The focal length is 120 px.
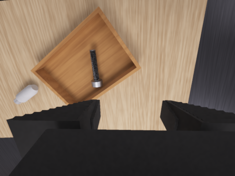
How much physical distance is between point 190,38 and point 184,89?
87 mm

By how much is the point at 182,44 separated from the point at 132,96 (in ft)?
0.389

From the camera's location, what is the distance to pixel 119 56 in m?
0.198

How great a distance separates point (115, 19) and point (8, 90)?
0.763ft

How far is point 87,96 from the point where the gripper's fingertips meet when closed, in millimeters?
141

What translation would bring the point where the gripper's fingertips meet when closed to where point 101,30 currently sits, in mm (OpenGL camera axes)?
(-36, 105, -77)

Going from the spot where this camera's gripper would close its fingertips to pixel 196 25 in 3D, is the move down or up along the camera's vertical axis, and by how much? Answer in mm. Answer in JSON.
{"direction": "up", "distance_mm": 110}

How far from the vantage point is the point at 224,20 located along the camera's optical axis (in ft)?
0.589

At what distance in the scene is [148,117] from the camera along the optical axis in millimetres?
249

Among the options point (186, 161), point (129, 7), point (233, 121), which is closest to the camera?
point (186, 161)

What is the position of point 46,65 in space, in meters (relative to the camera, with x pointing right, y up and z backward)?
(-0.119, 0.039, -0.207)

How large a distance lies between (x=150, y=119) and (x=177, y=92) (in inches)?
2.95

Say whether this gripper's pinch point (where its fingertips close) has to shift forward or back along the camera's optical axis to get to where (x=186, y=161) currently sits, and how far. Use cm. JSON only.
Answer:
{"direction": "back", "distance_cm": 6.9}

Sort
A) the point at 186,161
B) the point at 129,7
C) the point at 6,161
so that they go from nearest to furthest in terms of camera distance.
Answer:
the point at 186,161, the point at 129,7, the point at 6,161

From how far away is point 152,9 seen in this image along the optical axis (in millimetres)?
175

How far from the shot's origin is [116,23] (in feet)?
0.598

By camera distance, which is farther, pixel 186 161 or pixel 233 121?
pixel 233 121

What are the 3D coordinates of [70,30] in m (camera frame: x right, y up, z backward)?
(-0.072, 0.088, -0.188)

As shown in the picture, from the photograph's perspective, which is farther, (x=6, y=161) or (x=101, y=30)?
(x=6, y=161)

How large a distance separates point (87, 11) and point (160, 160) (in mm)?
201

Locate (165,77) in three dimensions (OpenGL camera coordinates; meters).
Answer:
(0.084, 0.018, -0.215)

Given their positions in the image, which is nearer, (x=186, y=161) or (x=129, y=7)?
(x=186, y=161)

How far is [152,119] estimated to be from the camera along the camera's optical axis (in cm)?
25.1

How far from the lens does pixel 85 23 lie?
162mm

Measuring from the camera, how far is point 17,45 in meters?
0.198

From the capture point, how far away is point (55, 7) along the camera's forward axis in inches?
6.92

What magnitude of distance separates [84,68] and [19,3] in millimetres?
125
